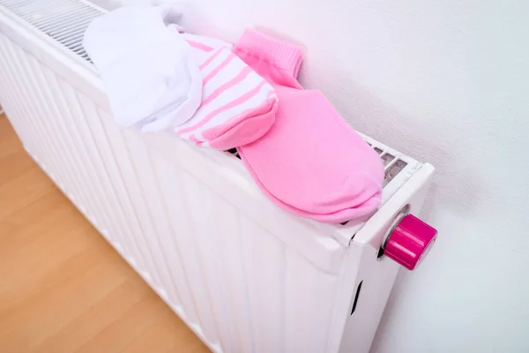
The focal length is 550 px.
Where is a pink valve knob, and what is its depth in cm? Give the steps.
Location: (410, 242)
Opposite edges: (395, 260), (424, 222)
Span in the image = √((424 - 395)² + (260 - 222)²) = 48 px
Physical span ≈ 3.8 cm
Distance from the camera = focal length · physical span / span in the image = 550 · 3.8 / 48 = 43.5 cm
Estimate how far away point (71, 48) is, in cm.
65.7
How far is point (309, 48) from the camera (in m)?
0.521
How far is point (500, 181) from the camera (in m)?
0.455
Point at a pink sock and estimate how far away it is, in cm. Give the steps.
Location: (308, 145)
Opposite edges: (246, 32), (348, 219)
Span in the image = √((348 - 246)² + (219 - 32)²) = 213 px
Physical span ≈ 17.4 cm
Distance from the camera = focal length · physical span / span in the image = 550 · 17.4 / 213 = 44.9 cm
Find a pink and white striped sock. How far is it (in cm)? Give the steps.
Location: (227, 99)
Opposite edges: (214, 39), (239, 146)
Span in the image = √((239 - 214)² + (146 - 39)²) = 110 px
Physical span ≈ 9.6 cm
Distance from the camera = focal length · physical span / span in the image = 550 · 9.6 / 110 = 48.0 cm
